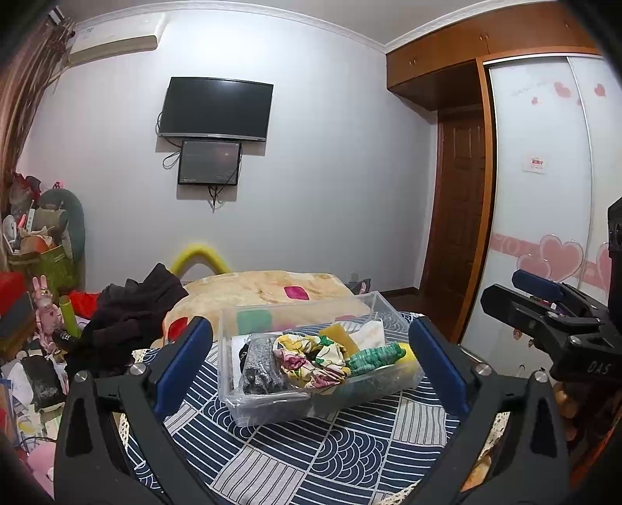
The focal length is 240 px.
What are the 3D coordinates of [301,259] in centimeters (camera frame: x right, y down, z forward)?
(-8.1, 6.1, 182.9)

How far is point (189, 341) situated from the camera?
9.0 cm

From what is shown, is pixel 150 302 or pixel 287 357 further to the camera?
pixel 150 302

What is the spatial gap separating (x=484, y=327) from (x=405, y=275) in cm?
126.4

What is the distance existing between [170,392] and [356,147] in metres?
1.98

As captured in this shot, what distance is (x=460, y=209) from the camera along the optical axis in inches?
74.01

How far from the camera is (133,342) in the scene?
54.4 cm

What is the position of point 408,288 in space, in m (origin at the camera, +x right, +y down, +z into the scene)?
(1.054, 0.404, 2.432)

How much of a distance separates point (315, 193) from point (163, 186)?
1079 mm

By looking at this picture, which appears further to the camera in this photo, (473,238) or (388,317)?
(473,238)

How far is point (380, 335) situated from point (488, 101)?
61.29 inches

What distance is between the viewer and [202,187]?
4.612 ft

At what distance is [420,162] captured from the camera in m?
2.11

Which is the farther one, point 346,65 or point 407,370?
point 346,65

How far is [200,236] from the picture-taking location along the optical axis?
4.845 ft

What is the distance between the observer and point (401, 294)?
7.833 ft

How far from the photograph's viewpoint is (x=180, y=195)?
1.36m

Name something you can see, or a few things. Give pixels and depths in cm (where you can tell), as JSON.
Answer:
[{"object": "crumpled floral fabric", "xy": [311, 360], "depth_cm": 23.0}, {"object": "navy patterned cloth", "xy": [330, 458]}]
